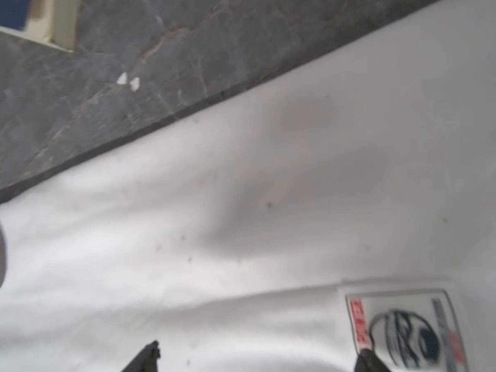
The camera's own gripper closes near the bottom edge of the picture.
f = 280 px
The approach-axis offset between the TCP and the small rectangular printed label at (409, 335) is 0.013 metres.
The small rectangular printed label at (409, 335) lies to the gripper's right.
